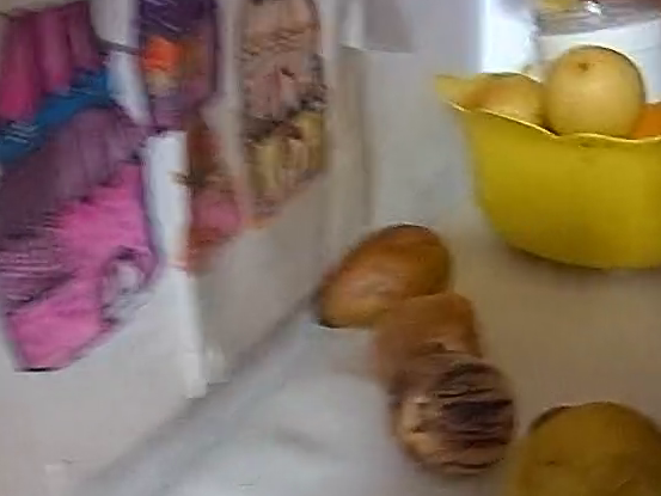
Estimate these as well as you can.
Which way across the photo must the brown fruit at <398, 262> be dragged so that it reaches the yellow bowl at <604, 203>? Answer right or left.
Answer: right
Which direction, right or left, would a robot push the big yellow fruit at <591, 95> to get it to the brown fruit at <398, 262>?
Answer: left
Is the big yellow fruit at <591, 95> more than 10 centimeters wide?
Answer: No
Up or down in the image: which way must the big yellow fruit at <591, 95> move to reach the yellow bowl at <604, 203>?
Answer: down
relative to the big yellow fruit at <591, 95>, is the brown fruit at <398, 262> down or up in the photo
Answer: down
